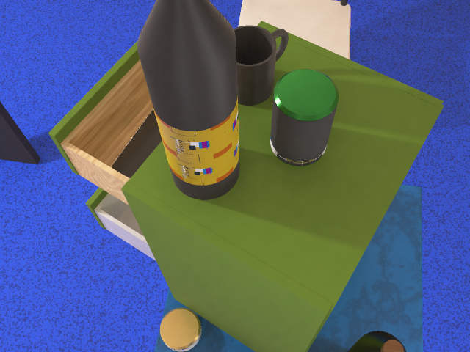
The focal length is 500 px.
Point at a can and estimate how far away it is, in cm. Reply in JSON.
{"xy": [181, 329], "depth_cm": 103.8}
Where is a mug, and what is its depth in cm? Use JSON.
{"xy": [253, 52], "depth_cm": 70.0}
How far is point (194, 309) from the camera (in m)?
1.063
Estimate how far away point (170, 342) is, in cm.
102.7
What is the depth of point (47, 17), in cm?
267.4
